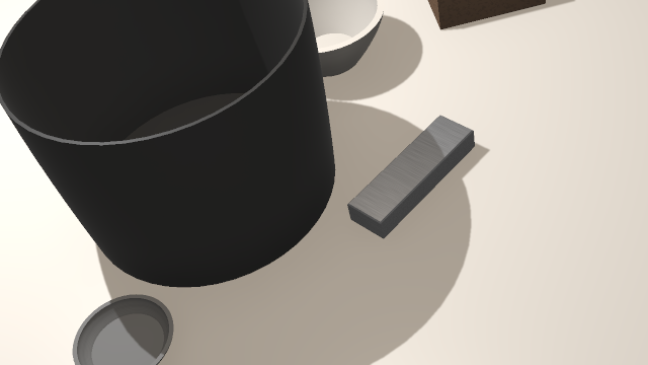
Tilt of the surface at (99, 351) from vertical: 90°
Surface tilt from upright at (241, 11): 3°
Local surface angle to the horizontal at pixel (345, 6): 60°
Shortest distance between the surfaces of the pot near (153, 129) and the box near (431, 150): 18 mm
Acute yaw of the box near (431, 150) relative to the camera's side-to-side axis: 47°
